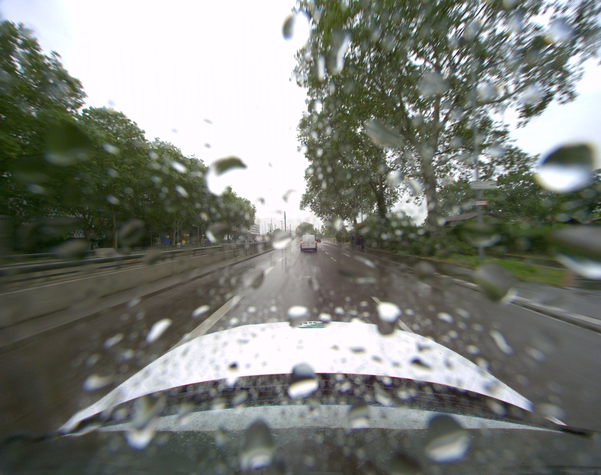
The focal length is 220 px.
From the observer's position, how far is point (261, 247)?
23913mm

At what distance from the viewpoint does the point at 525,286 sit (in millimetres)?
5521

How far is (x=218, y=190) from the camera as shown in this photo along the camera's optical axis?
153 feet

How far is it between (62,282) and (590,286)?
38.0 feet

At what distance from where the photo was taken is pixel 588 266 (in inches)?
422

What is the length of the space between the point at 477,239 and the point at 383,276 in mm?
14424

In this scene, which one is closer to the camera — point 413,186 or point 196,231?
point 413,186

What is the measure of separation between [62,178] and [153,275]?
32.0m

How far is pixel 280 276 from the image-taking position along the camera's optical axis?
7.51 meters

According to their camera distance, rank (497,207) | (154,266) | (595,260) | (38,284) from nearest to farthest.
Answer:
(38,284) → (154,266) → (595,260) → (497,207)

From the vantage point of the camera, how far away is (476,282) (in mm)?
6227

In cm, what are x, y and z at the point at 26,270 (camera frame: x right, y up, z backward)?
(-498, -60, -402)

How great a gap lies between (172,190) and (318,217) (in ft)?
110

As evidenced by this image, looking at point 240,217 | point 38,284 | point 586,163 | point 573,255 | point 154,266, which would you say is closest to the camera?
point 38,284

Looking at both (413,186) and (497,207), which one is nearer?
(413,186)

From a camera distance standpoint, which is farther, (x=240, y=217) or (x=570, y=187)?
(x=240, y=217)

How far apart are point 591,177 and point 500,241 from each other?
41.7ft

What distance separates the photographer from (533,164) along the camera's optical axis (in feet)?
52.2

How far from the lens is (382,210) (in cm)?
2349

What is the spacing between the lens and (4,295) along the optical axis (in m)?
3.65

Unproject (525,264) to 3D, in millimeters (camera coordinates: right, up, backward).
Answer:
(8096, -1024, -8229)

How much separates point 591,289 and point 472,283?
6.90 ft

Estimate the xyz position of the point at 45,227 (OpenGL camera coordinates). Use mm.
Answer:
(-34761, 1196, -30114)
